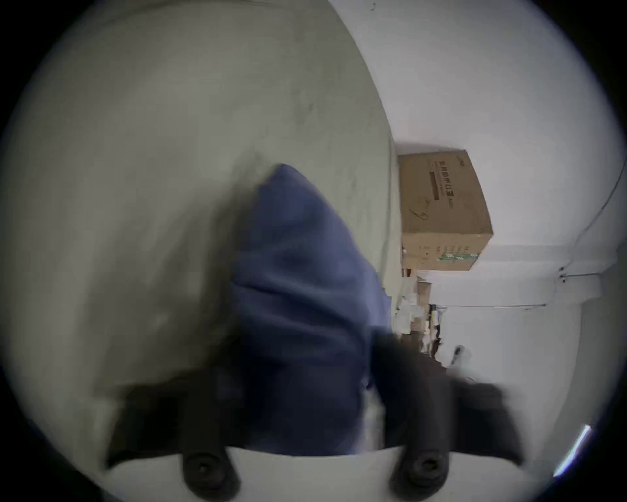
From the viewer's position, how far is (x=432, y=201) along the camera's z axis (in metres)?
0.821

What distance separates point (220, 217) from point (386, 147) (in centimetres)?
69.7

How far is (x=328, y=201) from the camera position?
7.36 inches

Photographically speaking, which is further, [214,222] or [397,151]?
[397,151]

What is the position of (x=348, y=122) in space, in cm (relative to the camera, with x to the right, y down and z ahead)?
(5.5, -20.7, 24.9)

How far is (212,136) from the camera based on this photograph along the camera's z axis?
0.077 meters

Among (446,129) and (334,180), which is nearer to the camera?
(334,180)

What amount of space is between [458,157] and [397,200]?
0.644 m

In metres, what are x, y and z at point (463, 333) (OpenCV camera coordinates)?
(2.334, 1.275, 2.087)

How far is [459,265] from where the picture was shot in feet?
3.177

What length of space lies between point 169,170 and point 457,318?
3366mm

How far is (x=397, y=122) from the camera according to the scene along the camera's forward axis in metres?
0.820

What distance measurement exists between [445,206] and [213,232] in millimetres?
1023

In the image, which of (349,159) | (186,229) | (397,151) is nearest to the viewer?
(186,229)

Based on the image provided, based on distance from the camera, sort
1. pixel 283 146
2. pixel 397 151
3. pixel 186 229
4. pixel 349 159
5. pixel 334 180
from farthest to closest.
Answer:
pixel 397 151
pixel 349 159
pixel 334 180
pixel 283 146
pixel 186 229

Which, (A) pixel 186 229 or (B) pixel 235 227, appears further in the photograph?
(B) pixel 235 227

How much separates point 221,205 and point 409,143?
1.244 metres

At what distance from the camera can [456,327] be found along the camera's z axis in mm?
2193

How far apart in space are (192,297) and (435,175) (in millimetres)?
1185

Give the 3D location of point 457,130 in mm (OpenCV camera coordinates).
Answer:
(830, -701, 704)

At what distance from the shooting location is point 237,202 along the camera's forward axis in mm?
97

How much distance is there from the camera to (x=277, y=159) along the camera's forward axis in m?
0.121

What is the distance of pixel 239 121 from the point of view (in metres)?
0.090
